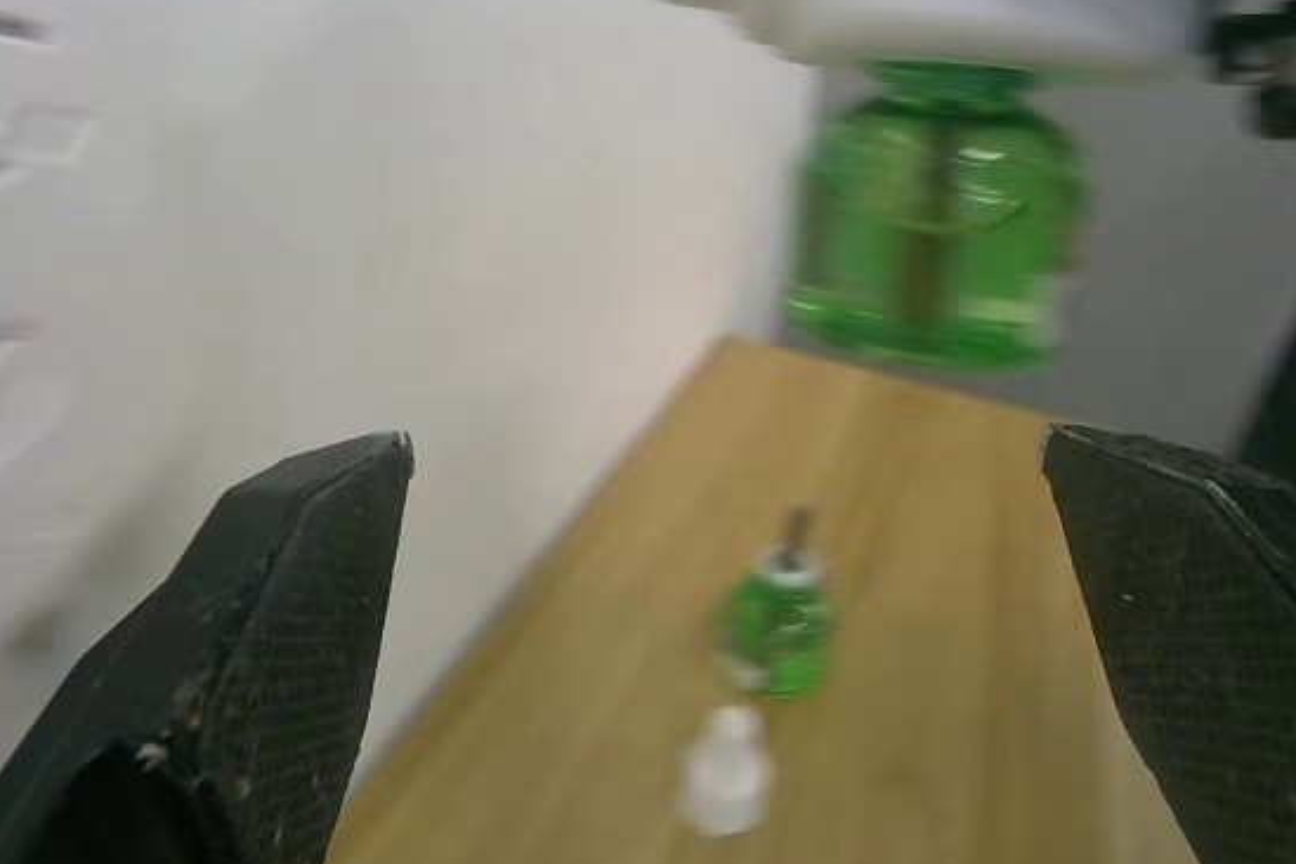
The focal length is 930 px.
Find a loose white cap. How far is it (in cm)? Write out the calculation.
Pixel: (725, 775)
Edge pixels: (723, 707), (723, 836)
Apparent span = 836 − 707 = 129 px
Physical span ≈ 4.0 cm
Depth = focal length × physical span ÷ apparent span = 930 × 4.0 ÷ 129 = 28.8 cm
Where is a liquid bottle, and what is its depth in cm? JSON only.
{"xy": [775, 619], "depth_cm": 33.5}
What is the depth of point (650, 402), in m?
0.49
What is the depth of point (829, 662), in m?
0.36
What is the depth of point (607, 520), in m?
0.43
